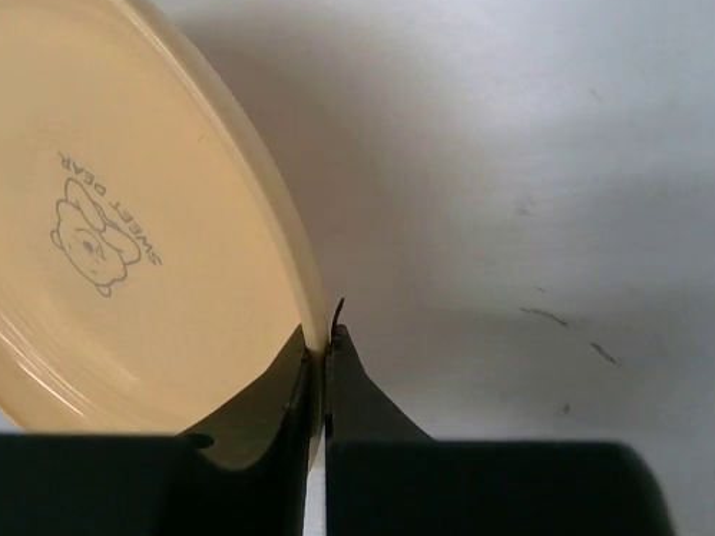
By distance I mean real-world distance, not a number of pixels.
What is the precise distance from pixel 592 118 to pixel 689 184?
0.112 ft

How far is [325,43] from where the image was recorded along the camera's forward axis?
195 mm

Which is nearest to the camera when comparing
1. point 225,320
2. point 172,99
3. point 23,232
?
point 172,99

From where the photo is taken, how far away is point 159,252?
171 millimetres

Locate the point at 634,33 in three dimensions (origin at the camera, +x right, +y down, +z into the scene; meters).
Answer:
(0.079, -0.067, 0.160)

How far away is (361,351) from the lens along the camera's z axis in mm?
230

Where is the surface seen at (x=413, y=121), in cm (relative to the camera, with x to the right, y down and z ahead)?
(1.9, -5.0, 19.2)

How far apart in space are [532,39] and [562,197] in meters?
0.049

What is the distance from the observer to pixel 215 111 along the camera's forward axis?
4.59 inches

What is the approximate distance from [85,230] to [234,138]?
0.090m

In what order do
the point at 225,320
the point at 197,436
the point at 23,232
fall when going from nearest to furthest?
the point at 197,436, the point at 225,320, the point at 23,232

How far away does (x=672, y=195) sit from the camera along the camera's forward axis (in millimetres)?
169

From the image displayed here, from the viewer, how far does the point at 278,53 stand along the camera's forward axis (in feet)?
0.666

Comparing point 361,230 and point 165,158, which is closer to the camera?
point 165,158

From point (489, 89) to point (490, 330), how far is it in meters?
0.084

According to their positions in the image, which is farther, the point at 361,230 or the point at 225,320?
the point at 361,230

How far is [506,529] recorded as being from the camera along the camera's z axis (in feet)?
0.099

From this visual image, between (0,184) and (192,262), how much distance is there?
0.081 m

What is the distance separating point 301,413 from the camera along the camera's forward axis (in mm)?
86

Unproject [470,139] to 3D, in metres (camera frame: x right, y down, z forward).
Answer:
(0.037, -0.042, 0.187)

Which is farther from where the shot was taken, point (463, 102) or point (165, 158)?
point (463, 102)

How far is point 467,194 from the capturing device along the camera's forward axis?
0.193m

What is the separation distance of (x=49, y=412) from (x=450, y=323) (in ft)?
0.527
